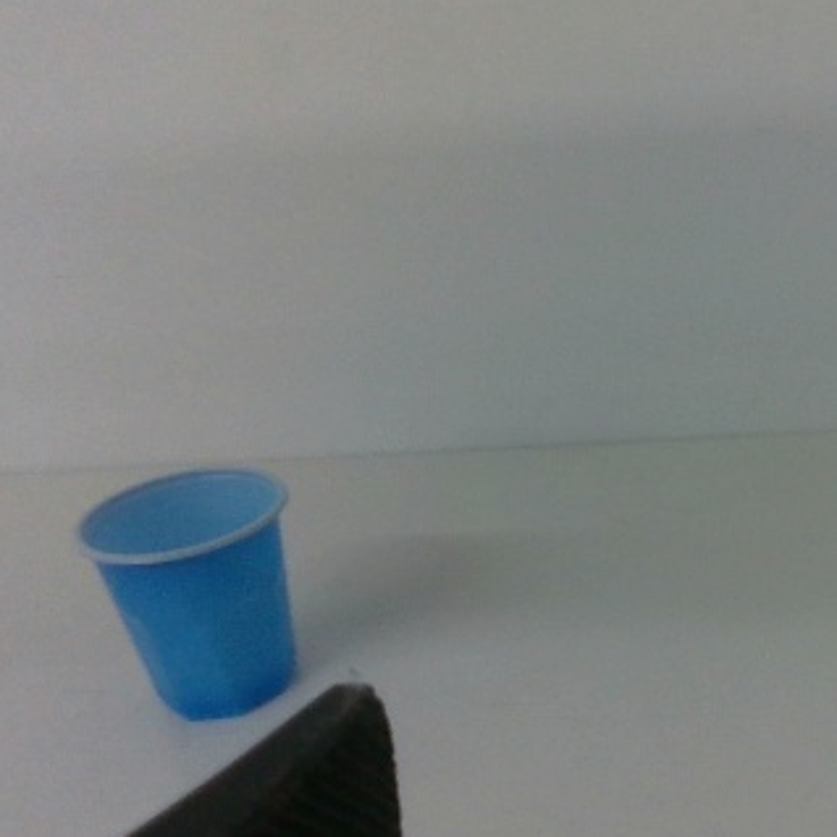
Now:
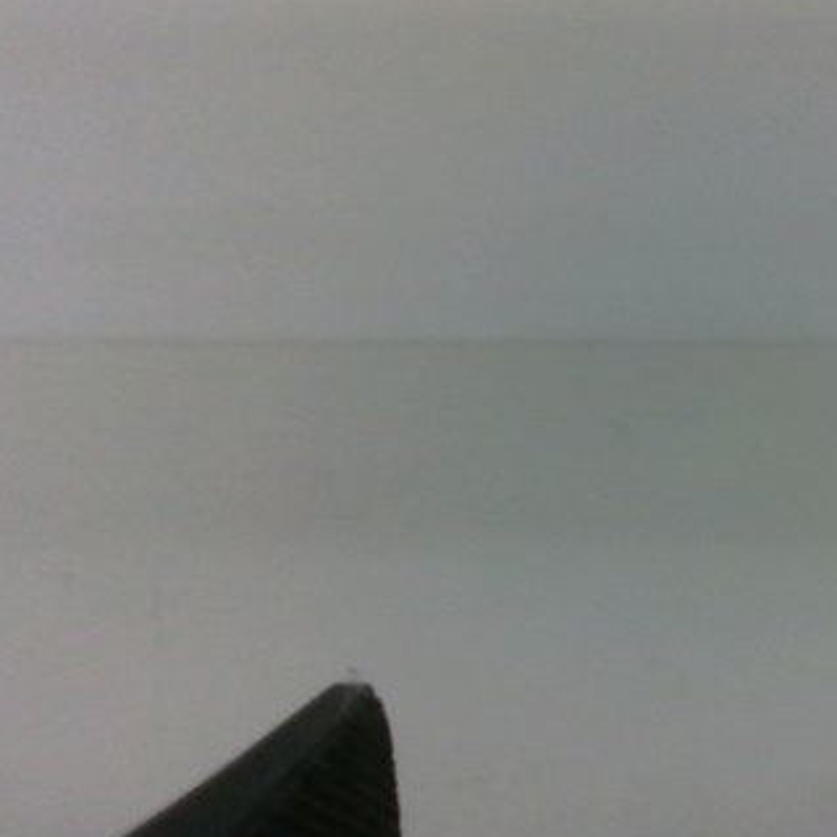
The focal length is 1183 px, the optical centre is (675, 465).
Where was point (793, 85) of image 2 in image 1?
[773, 187]
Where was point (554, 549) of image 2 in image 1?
[563, 636]
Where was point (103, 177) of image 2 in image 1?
[121, 307]
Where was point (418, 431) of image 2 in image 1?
[427, 532]
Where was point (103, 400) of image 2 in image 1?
hidden
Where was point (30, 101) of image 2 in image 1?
[51, 239]
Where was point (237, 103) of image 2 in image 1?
[247, 231]
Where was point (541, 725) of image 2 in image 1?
[556, 804]
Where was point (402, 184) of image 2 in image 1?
[406, 299]
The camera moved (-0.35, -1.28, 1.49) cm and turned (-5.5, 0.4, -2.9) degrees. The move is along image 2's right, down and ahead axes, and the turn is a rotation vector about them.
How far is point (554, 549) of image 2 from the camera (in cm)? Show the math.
In image 1: (563, 636)
Lens distortion: small
Without the rotation = (563, 636) rotated by (5.5, -0.4, 2.9) degrees = (550, 515)
Disparity in y = 515 - 549 = -34 px
Pixels from centre = 515 - 465 = 50 px
Depth = (focal length * move down - pixels from centre * move ahead) / disparity = (1183 * (-1.28) - 50 * 1.49) / (-34) = (-1514.24 - 74.5) / (-34) = -1588.74 / (-34) = 46.7 cm
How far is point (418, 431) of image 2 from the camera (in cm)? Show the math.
In image 1: (427, 532)
Lens distortion: small
Without the rotation = (427, 532) rotated by (5.5, -0.4, 2.9) degrees = (418, 406)
Disparity in y = 406 - 431 = -25 px
Pixels from centre = 406 - 465 = -59 px
Depth = (focal length * move down - pixels from centre * move ahead) / disparity = (1183 * (-1.28) - (-59) * 1.49) / (-25) = (-1514.24 - (-87.91)) / (-25) = -1426.33 / (-25) = 57.1 cm
